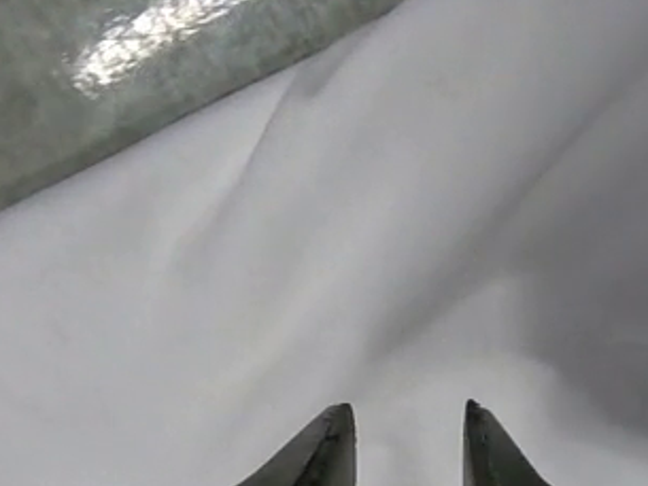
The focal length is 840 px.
Measured from the camera, is the surface at column 143, row 323 farther than the surface at column 623, row 26?
yes
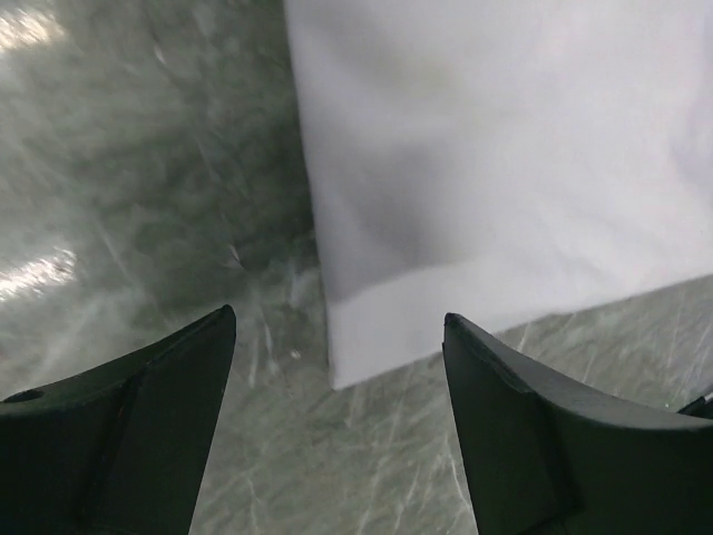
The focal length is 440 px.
Measured from the camera, is the surface at column 215, row 370 farther than the surface at column 286, row 511?
no
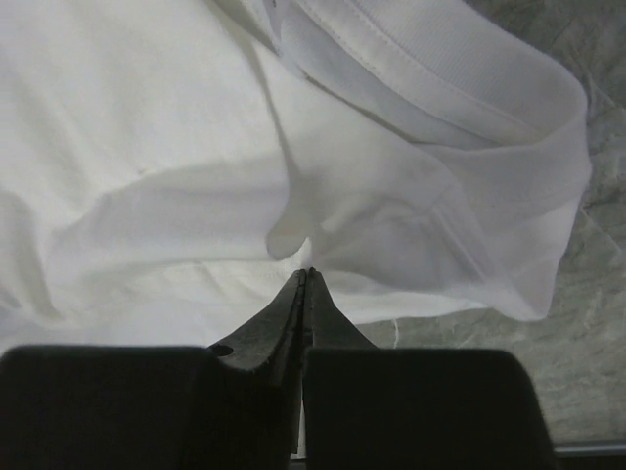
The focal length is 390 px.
Measured from the camera, is the surface at column 571, row 155 farther than the surface at column 68, row 123?
no
